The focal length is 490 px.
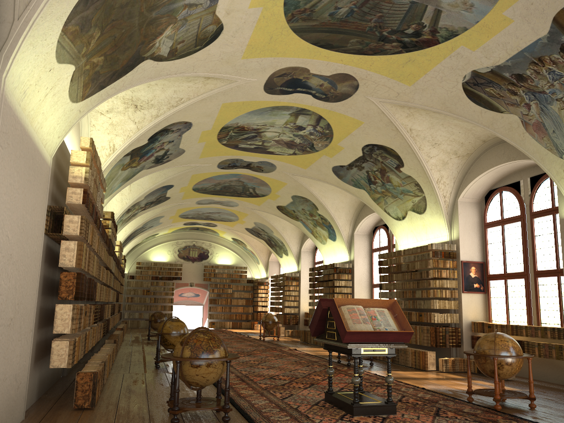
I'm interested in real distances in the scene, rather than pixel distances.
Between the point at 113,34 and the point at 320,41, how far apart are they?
189 inches

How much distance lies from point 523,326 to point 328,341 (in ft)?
22.3

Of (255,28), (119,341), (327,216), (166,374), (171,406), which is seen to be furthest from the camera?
(327,216)

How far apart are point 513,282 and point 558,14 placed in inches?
318

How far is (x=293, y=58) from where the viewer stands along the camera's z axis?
11245 millimetres

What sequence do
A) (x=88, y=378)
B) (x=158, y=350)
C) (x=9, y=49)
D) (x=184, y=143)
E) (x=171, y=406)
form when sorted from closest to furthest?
(x=9, y=49), (x=171, y=406), (x=88, y=378), (x=158, y=350), (x=184, y=143)

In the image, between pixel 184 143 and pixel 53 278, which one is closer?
pixel 53 278

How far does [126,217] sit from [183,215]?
28.0 feet

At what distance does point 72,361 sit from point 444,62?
9604 mm

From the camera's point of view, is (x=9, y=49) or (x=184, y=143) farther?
(x=184, y=143)

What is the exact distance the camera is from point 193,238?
38.6 meters

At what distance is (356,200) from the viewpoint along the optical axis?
21933mm

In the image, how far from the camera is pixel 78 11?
611 cm

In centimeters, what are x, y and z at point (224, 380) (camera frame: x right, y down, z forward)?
(-138, 381, 1170)

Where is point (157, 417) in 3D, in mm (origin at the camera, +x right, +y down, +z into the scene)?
(-2000, 3150, 7828)

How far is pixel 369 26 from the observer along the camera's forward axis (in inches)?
394

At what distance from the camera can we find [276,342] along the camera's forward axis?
2435cm

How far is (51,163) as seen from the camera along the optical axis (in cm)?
823

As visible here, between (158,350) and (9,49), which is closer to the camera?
(9,49)

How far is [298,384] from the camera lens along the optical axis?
37.3 ft

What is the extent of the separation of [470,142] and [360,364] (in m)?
7.97

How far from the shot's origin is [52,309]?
997 cm

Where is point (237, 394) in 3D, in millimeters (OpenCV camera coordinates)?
(-913, 3513, 9927)
